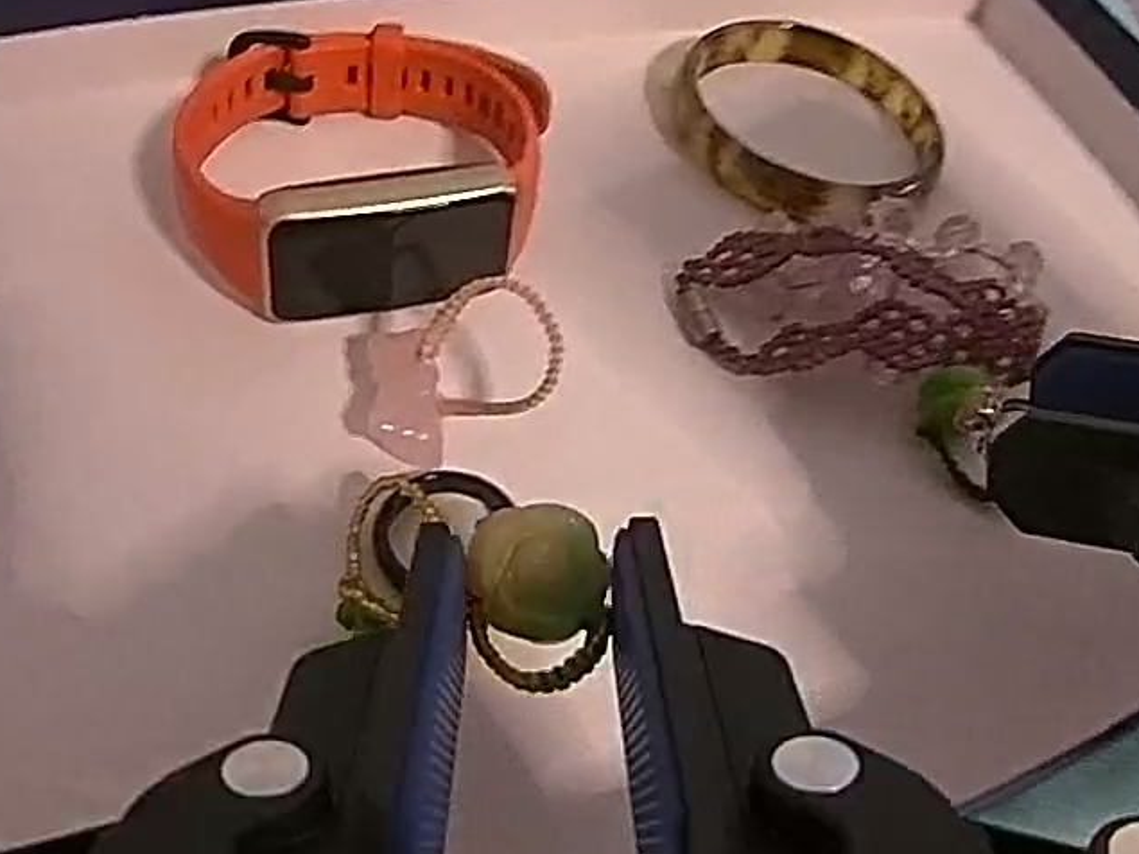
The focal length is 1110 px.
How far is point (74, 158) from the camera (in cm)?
20.0
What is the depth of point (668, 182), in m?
0.22
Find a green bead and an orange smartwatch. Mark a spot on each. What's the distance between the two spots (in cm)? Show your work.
Green bead: pixel (535, 557), depth ≈ 12.5 cm
Orange smartwatch: pixel (375, 241), depth ≈ 17.4 cm
Gap in the image plane ≈ 4.5 cm
Depth gap = 17.4 - 12.5 = 4.9 cm
Total distance = √(gap in the image plane² + depth gap²) = √(4.5² + 4.9²) = 6.7 cm
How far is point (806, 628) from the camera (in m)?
0.16
